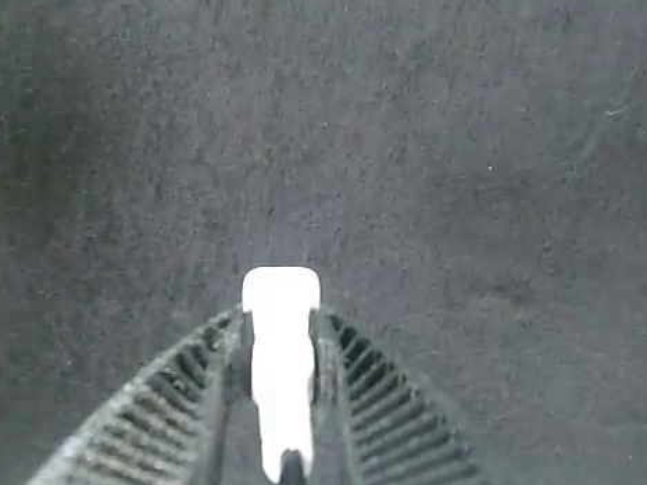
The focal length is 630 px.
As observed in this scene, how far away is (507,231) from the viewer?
193mm

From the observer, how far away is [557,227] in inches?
7.58

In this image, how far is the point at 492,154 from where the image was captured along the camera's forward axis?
0.620 feet

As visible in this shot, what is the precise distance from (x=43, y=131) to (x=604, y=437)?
0.658 ft

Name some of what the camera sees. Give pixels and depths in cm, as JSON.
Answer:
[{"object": "white corded plug", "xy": [282, 374], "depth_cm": 11.9}]

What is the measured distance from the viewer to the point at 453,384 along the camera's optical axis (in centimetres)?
20.3

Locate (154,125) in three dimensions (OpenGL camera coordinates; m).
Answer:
(-0.051, 0.035, -0.190)

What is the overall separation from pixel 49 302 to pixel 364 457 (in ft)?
0.48

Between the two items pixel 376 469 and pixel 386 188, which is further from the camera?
pixel 386 188

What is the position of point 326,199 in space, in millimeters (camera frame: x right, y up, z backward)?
(1, 13, -192)

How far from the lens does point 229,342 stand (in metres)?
0.12

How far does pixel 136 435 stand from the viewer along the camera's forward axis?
3.59 inches

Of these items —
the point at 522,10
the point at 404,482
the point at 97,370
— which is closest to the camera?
the point at 404,482

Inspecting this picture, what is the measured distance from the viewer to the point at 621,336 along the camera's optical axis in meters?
0.20

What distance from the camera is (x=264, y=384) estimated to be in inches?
4.67

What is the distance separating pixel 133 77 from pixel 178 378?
115 millimetres

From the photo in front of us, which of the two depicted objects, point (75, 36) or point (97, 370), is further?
point (97, 370)

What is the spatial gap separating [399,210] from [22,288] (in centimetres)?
12.2
